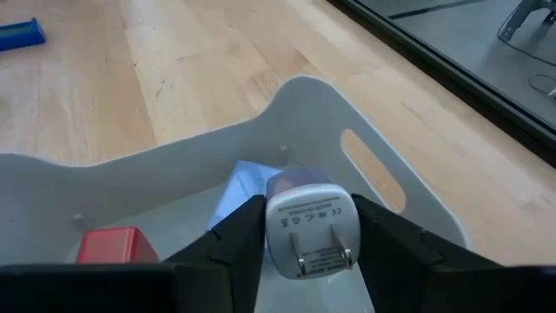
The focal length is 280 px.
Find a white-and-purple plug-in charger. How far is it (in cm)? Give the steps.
Location: (314, 229)
Edges: (266, 224), (359, 224)
Apparent span = 359 − 266 = 93 px
True span ≈ 2.9 cm
Distance = focal length × true span / apparent span = 280 × 2.9 / 93 = 8.7 cm
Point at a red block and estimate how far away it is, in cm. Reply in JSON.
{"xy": [118, 244], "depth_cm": 13.9}
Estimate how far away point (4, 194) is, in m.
0.137
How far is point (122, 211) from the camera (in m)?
0.190
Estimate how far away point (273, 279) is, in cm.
17.6
